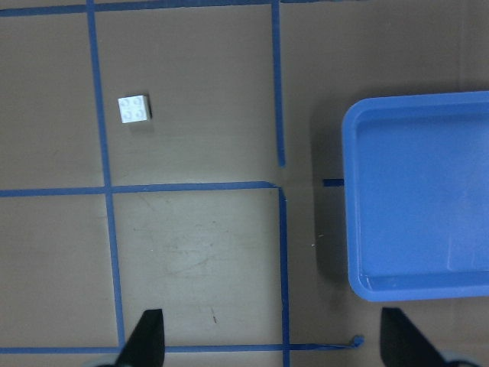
The block at (133, 107) — how wide is it in reality?
[A] 0.078 meters
[B] 0.037 meters
[B]
Give the depth of the blue tray at (416, 149) relative to the camera.
[A] 0.995 meters
[B] 0.474 meters
[B]
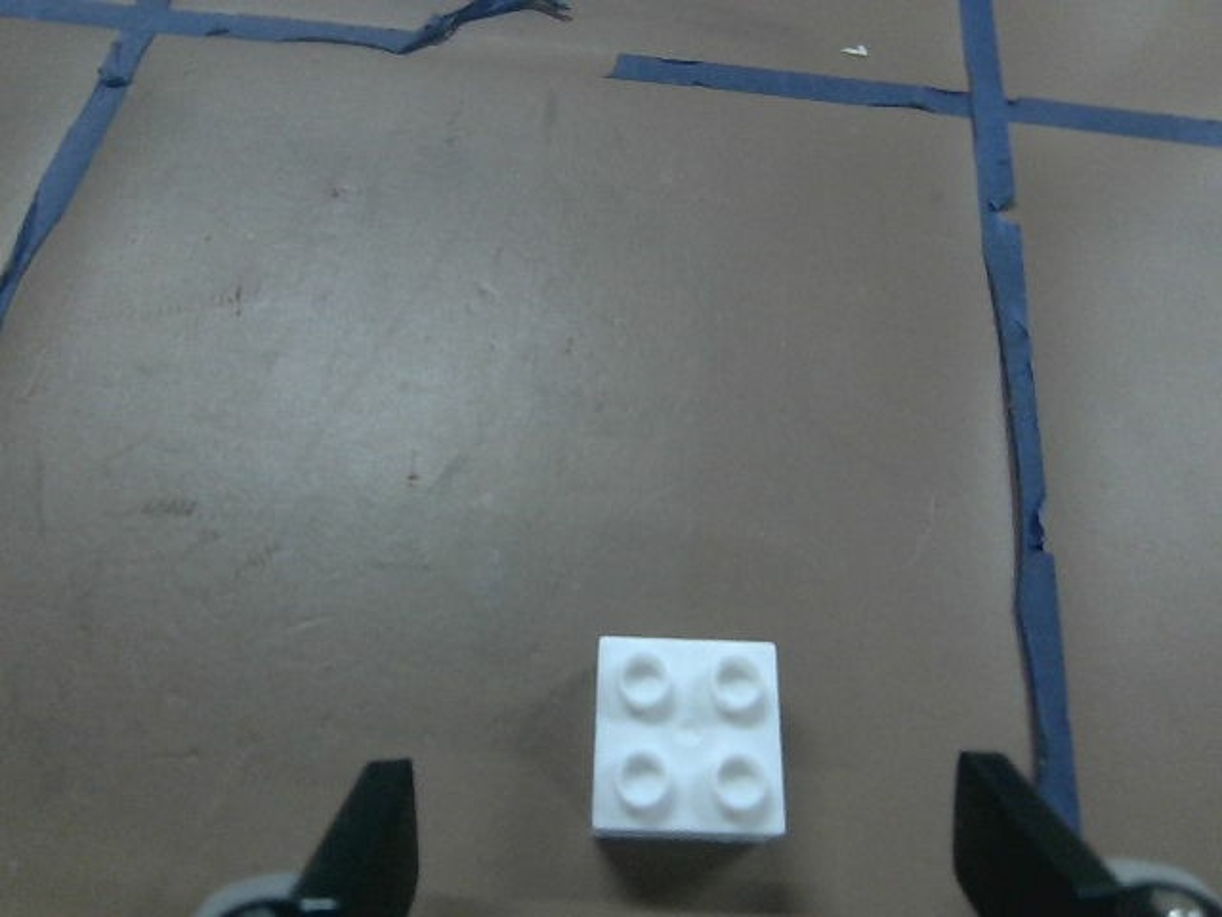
Give the depth of the block at (690, 768) relative to the camera.
[A] 0.041 meters
[B] 0.077 meters
[C] 0.148 meters
[D] 0.021 meters
[C]
